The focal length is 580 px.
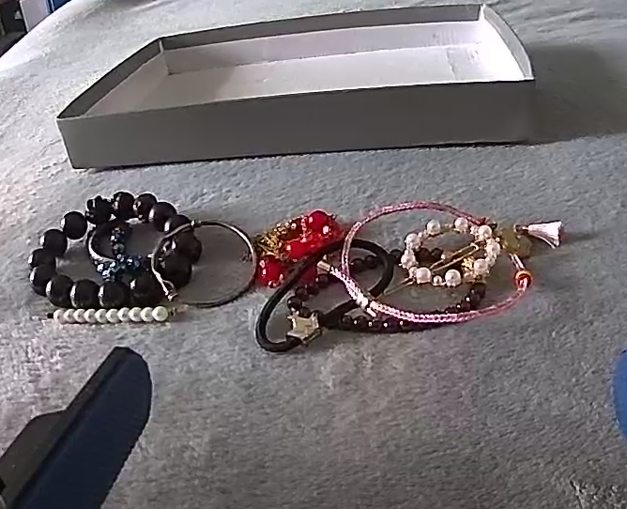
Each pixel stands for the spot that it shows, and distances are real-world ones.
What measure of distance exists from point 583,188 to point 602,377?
0.125 m

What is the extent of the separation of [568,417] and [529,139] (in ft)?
0.641

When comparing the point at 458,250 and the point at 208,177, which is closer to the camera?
the point at 458,250

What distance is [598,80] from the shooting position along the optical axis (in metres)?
0.371

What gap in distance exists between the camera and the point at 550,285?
0.207 metres

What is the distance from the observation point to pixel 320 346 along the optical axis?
0.661ft

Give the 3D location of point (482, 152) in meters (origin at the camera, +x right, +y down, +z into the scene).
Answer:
(0.092, -0.055, 0.302)

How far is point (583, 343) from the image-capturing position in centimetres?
17.9

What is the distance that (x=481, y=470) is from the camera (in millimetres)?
149

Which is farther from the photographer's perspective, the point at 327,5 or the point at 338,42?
the point at 327,5

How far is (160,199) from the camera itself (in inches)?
12.17

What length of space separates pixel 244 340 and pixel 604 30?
1.555 feet

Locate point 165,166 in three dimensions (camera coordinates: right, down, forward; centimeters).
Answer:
(-9.1, -5.2, 34.2)

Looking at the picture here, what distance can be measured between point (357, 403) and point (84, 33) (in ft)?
2.253

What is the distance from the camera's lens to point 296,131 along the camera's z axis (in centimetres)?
31.6

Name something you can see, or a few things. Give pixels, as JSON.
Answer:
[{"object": "pink cord bracelet", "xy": [432, 274]}, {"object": "black hair tie", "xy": [324, 307]}]

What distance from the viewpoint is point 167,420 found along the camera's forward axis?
0.179m

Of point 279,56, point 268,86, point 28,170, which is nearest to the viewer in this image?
point 28,170
